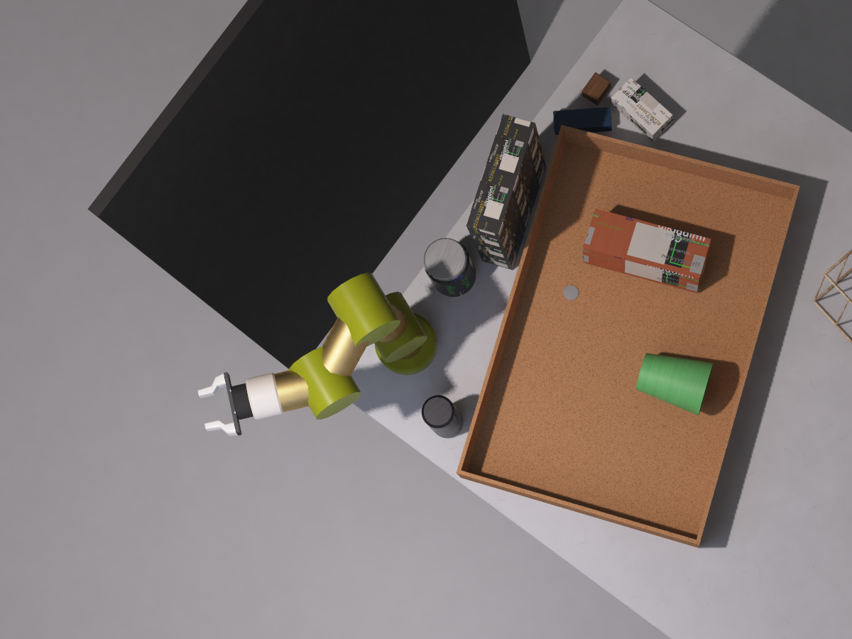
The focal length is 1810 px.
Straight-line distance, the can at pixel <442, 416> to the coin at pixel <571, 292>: 0.3 m.
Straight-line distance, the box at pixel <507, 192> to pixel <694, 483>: 0.6 m.
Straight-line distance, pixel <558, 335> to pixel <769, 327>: 0.3 m.
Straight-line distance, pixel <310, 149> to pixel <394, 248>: 0.9 m.
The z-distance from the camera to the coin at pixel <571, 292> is 3.0 m.
